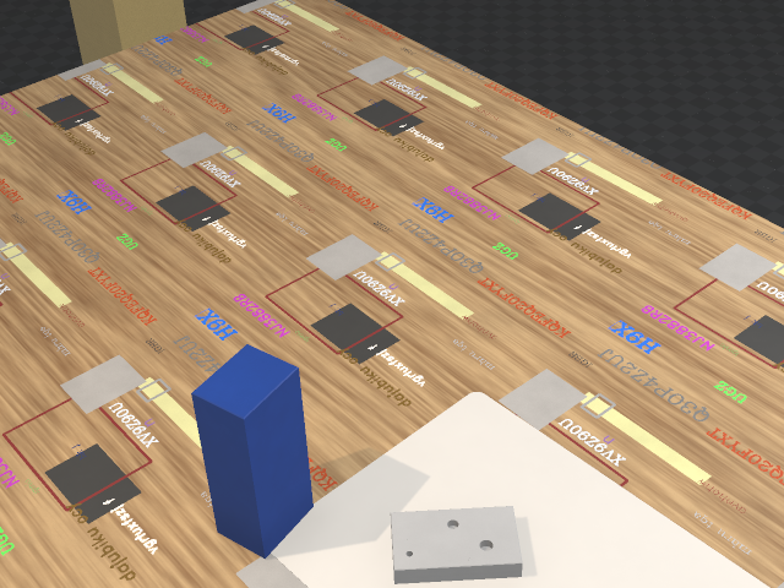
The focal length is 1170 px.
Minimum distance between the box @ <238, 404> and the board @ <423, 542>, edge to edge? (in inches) Approximately 2.5 inches
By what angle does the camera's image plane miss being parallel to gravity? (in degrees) Approximately 39°
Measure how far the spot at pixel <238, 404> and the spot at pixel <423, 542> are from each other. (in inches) Approximately 7.0 inches
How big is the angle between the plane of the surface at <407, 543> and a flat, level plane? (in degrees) Approximately 0°
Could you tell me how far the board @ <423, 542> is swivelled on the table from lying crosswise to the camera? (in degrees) Approximately 3°
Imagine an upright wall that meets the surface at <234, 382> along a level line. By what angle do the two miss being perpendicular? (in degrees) Approximately 0°
